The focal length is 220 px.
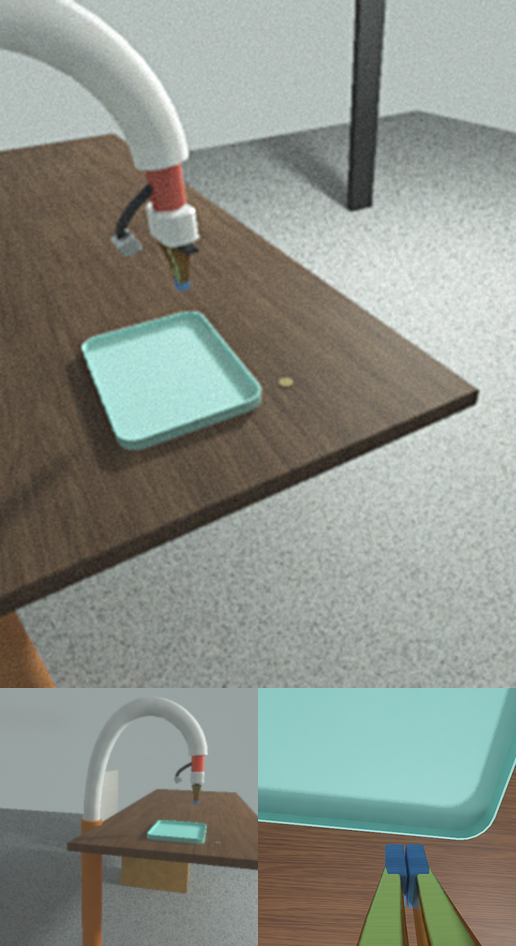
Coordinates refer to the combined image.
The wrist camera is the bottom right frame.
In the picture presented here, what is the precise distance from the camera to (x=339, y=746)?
0.181 metres

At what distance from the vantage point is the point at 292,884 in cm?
26.0

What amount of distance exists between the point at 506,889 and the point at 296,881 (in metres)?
0.248

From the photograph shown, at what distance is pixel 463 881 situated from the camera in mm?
254

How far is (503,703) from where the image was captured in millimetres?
164

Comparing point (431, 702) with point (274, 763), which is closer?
point (431, 702)

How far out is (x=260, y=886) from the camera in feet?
0.860

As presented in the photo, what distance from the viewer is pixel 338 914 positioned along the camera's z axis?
28.3cm

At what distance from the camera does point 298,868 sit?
0.248 m

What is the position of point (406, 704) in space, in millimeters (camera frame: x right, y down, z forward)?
(14, -86, 166)

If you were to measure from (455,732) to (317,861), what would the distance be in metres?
0.189

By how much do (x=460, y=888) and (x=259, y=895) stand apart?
242mm

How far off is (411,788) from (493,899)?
182 millimetres

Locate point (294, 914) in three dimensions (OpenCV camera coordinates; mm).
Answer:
(-119, 125, 285)

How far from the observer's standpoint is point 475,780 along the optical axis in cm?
19.3

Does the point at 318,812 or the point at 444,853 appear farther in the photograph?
the point at 444,853

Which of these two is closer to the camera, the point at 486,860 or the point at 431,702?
the point at 431,702
